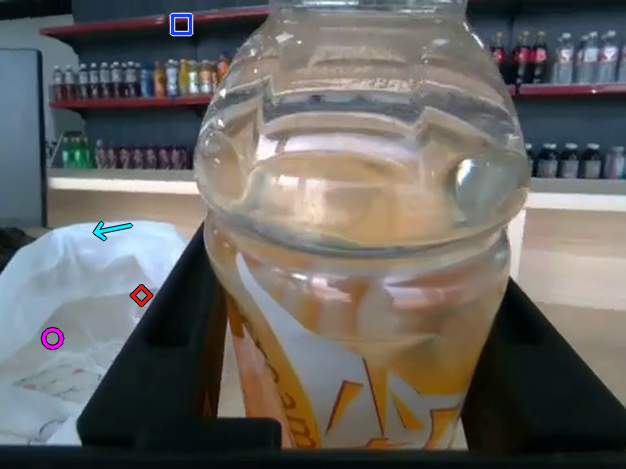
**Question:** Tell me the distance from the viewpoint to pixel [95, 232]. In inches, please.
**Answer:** 21.3

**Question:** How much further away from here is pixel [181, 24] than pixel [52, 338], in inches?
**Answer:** 60.4

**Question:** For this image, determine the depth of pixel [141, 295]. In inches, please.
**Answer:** 22.8

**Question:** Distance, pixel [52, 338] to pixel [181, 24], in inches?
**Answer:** 76.5

